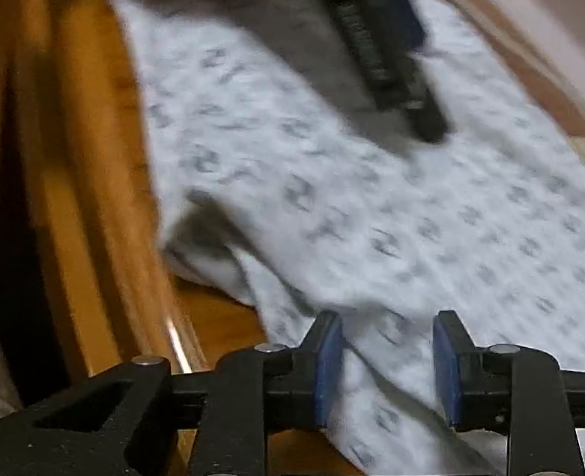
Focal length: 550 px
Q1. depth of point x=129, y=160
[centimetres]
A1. roughly 20.2 cm

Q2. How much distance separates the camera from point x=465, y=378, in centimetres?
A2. roughly 9.5 cm

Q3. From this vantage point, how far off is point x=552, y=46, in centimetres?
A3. roughly 47.1 cm

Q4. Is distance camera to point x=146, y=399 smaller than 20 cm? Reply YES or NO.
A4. YES

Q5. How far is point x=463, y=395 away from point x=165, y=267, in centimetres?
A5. roughly 11.7 cm

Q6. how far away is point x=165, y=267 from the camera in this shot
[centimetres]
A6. roughly 18.3 cm

